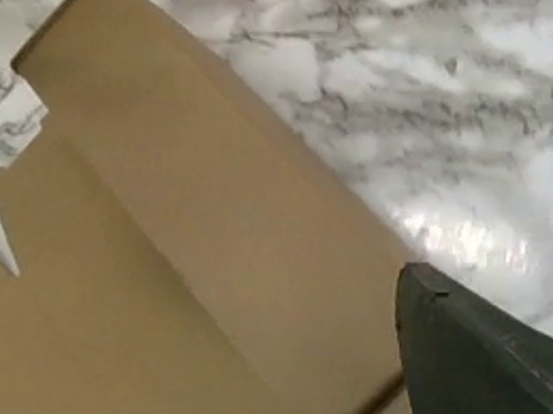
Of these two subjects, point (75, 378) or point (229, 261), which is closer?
point (229, 261)

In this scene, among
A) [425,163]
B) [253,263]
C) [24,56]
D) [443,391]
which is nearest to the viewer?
[443,391]

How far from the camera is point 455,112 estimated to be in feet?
1.089

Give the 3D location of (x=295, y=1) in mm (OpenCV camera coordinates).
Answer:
(8, -91, 368)

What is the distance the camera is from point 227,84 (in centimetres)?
28.1

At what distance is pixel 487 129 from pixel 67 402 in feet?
0.705

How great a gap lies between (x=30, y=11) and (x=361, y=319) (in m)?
0.283

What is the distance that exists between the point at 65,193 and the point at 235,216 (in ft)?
0.561

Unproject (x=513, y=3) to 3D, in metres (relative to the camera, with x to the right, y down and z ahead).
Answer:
(0.092, -0.080, 0.332)

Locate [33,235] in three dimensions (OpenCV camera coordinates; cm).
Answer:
(-11.7, 1.4, 39.5)

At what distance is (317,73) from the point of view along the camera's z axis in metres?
0.357

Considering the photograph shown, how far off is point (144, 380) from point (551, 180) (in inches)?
7.25

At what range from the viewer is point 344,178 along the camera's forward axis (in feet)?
1.128

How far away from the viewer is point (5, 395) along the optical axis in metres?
0.386

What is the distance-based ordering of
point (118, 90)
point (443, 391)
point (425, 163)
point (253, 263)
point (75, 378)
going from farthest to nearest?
point (75, 378), point (425, 163), point (118, 90), point (253, 263), point (443, 391)

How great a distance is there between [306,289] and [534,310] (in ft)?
0.372

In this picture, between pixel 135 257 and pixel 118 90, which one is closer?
pixel 118 90

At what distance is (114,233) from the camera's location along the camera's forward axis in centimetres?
37.9

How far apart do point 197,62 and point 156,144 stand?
0.031 metres

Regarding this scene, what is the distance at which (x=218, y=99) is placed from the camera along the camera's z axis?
0.261m

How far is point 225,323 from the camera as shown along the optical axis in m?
0.235

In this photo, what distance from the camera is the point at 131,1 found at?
0.285m

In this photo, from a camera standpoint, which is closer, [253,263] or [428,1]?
[253,263]
